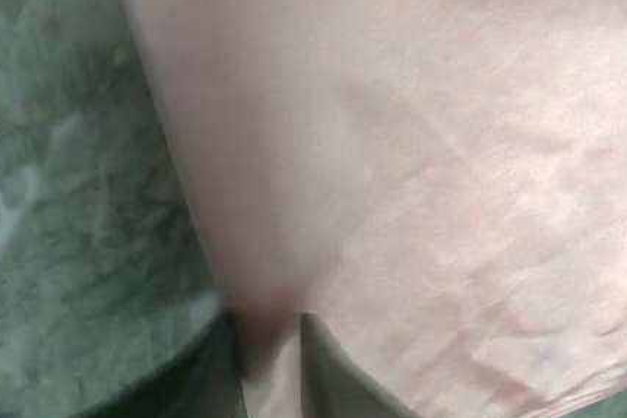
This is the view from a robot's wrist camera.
Relative to my fingers, the pink napkin at (461, 123) is on my right.
In the pointing direction, the distance still to close between the jaws and the pink napkin at (461, 123) is 2.4 inches.
